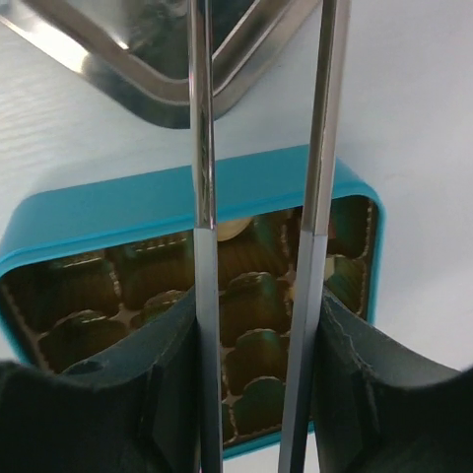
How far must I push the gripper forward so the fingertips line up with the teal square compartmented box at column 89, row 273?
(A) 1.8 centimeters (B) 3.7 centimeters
(B)
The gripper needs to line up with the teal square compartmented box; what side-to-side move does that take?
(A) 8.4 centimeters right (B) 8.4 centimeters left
(B)
